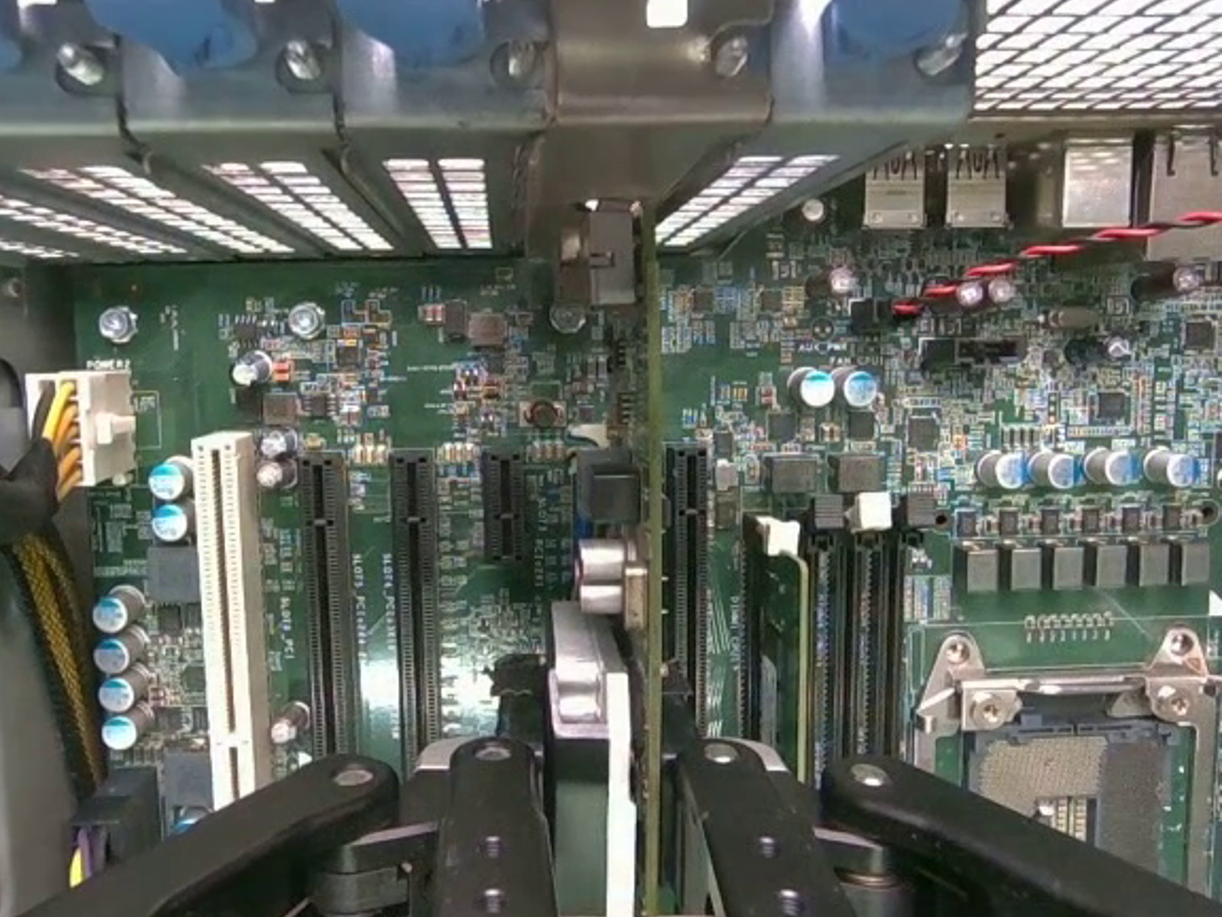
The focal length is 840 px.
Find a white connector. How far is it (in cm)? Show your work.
Pixel: (102, 395)
Edges: (78, 372), (86, 484)
Span in pixels = sqrt((86 - 78)^2 + (484 - 372)^2) = 112 px
True span: about 2.3 cm
Distance from the camera = focal length * true span / span in pixels = 840 * 2.3 / 112 = 17.2 cm
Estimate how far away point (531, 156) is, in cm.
9.2
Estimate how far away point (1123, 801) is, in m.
0.20
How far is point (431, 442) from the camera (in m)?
0.19
